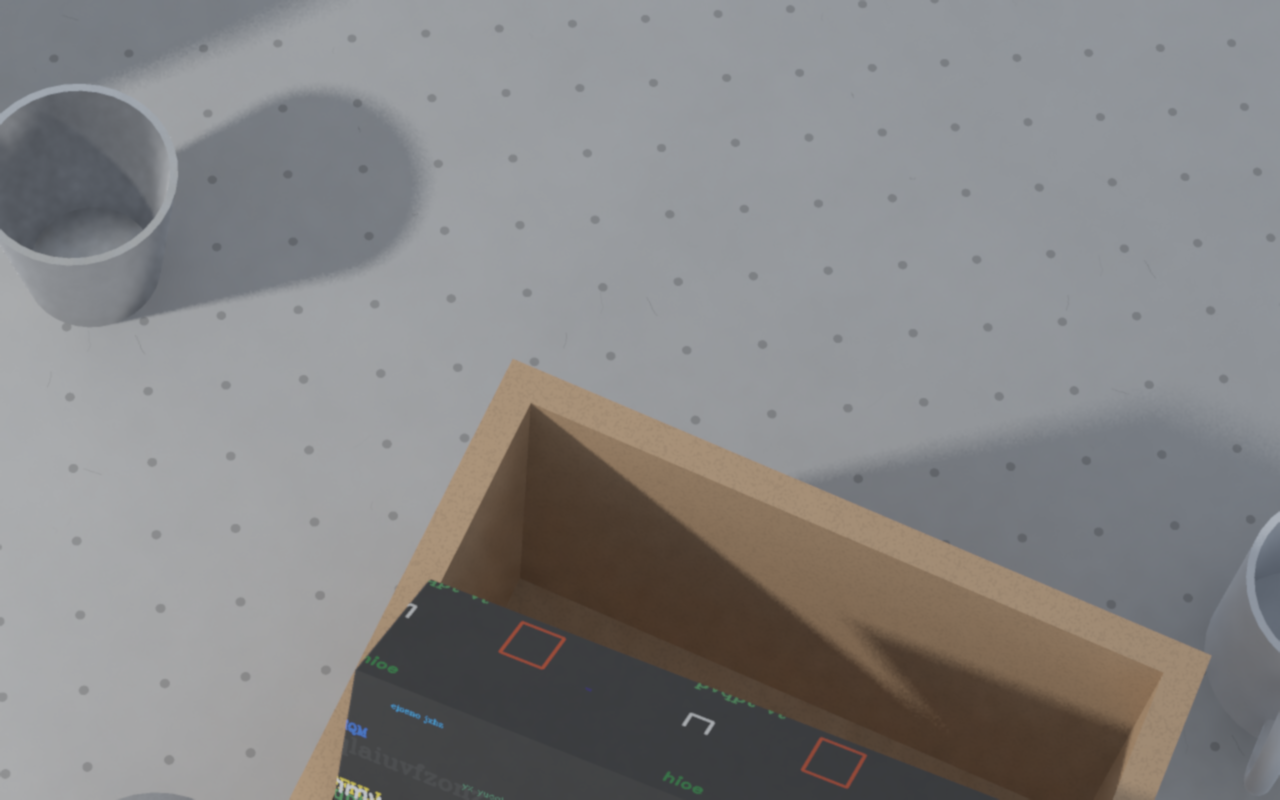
The distance from the camera to the point at (945, 681) is 1.3 m.
The picture puts the cup at (85, 200) at a depth of 1.4 m.
The point at (440, 479) has a depth from the camera of 1.4 m.
Between the point at (96, 17) and the point at (462, 626), the more distant from the lens is the point at (96, 17).
